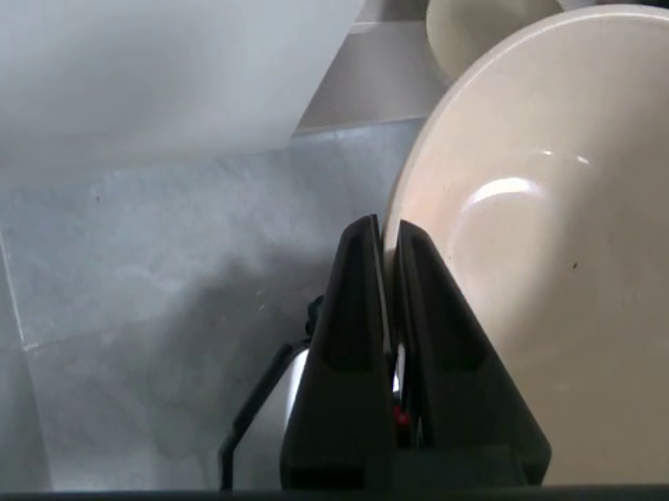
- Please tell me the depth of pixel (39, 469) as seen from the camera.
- I'd estimate 0.64 m.
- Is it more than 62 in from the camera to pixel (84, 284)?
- No.
